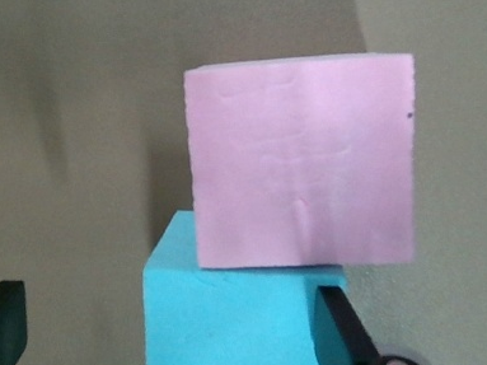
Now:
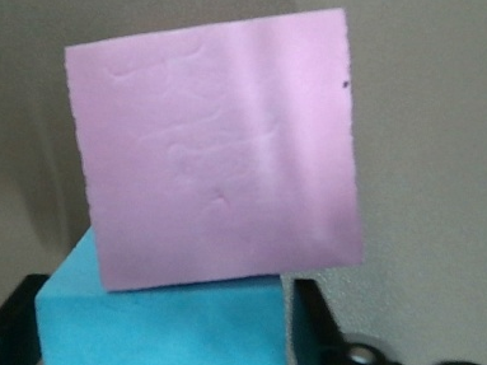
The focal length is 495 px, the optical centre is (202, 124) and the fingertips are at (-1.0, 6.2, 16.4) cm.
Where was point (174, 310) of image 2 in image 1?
[255, 287]
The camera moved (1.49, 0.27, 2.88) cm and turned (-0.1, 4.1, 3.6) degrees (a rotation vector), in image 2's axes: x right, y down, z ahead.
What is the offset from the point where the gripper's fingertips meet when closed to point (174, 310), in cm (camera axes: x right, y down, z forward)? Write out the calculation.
Same point in image 1: (255, 287)
Lens distortion: small
Corrected for the turn = (255, 287) rotated by (0.1, -4.1, -3.6) degrees = (229, 283)
Disparity in x = 229 - 174 = 55 px
Pixels from centre = 229 - 202 = 27 px
Depth = (focal length * move right - pixels from centre * move ahead) / disparity = (495 * 1.49 - 27 * 2.88) / 55 = (737.55 - 77.76) / 55 = 659.79 / 55 = 12.0 cm
Right of the camera = (x - centre x) * depth / focal length = (174 - 202) * 12.0 / 495 = -0.7 cm
Down from the camera = (y - centre y) * depth / focal length = (310 - 124) * 12.0 / 495 = 4.5 cm
Offset = (right, down, depth) - fingertips = (-0.7, 4.5, 12.0) - (-1.0, 6.2, 16.4) = (0.3, -1.7, -4.4) cm
Between the fingers? no
